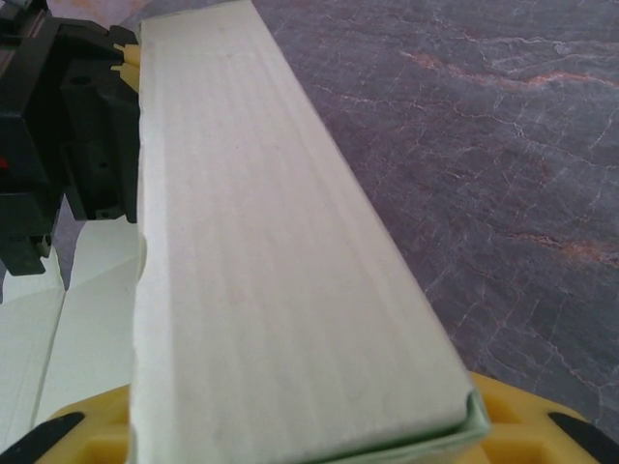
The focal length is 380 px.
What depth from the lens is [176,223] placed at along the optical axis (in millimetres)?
62

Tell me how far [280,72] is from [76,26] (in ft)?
0.327

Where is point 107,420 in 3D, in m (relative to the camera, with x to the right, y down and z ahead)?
(-0.033, 0.031, 0.061)

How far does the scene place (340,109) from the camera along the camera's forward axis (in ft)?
0.889

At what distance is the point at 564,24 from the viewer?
0.238 metres

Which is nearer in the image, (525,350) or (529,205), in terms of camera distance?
(525,350)

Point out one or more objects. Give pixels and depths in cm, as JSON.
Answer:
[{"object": "long green wall panel", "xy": [262, 291], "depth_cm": 5.2}]

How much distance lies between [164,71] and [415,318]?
0.090 metres

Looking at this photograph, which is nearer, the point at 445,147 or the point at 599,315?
the point at 599,315

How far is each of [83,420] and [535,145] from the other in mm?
229

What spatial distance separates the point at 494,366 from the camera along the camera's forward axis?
163mm

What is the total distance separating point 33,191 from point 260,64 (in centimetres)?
8.0

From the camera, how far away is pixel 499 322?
171mm

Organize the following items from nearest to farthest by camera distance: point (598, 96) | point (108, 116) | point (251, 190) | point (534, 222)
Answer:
point (251, 190)
point (108, 116)
point (534, 222)
point (598, 96)

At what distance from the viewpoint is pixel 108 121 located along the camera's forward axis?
127 mm

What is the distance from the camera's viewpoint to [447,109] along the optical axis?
0.238 meters

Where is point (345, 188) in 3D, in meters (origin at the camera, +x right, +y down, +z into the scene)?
(0.006, -0.007, 0.065)

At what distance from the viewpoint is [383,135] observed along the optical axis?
0.246m
